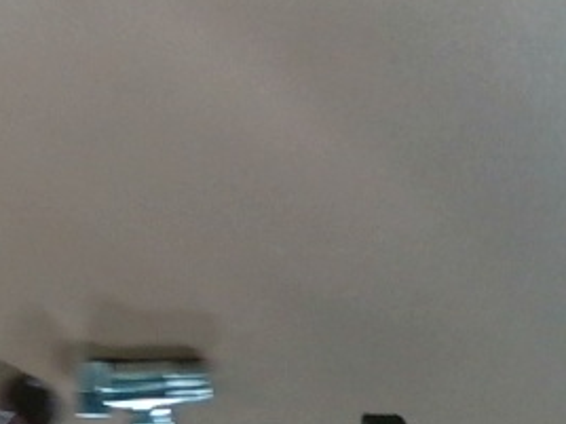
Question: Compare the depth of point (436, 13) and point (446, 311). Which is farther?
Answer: point (446, 311)

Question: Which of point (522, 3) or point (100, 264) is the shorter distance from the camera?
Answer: point (522, 3)

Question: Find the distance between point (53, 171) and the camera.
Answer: approximately 33.8 centimeters

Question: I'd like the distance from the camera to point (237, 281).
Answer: approximately 36.4 centimeters

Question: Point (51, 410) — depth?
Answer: approximately 38.0 centimeters

